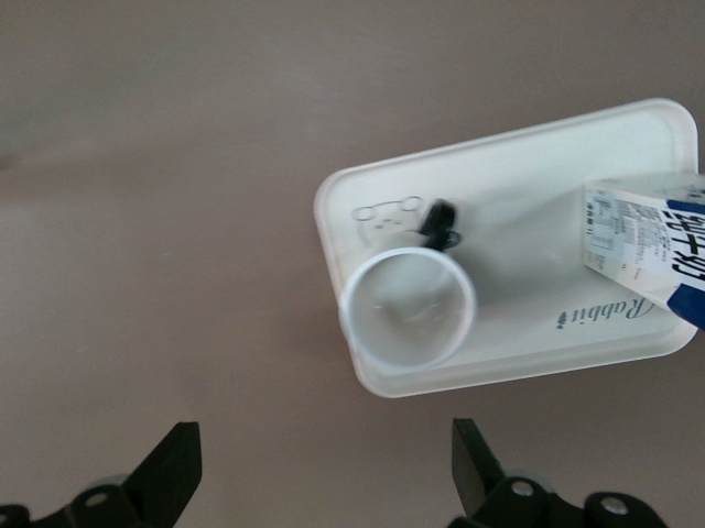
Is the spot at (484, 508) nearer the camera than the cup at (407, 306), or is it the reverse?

the spot at (484, 508)

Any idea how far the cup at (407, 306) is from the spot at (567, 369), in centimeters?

approx. 15.9 centimeters

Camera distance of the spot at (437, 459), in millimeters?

approx. 438 millimeters

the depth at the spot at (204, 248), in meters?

approx. 0.397 meters

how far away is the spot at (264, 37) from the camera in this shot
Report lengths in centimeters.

approx. 34.4 centimeters

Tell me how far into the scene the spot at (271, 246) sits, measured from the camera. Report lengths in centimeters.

approx. 39.1 centimeters

